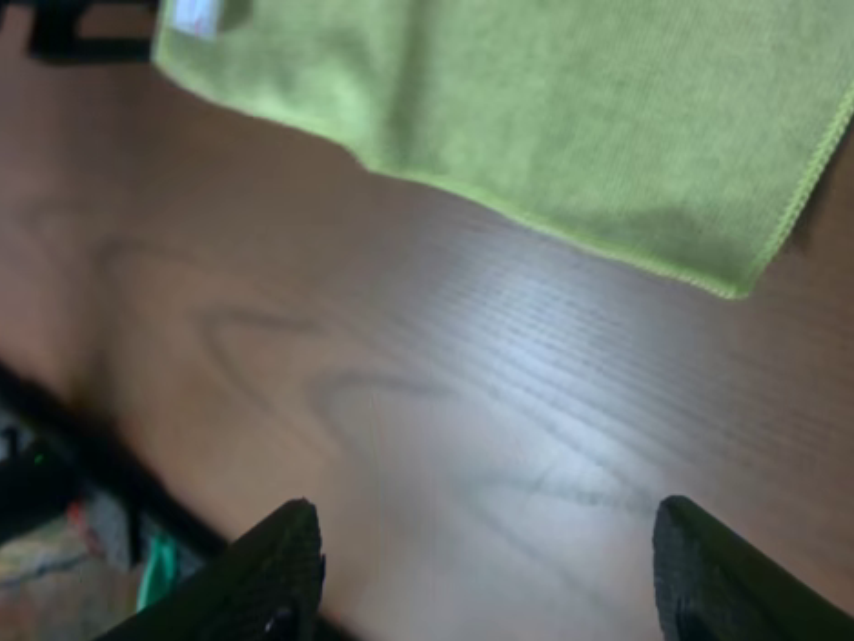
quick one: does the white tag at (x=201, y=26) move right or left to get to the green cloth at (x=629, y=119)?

right

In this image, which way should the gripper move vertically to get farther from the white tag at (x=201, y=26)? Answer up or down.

down

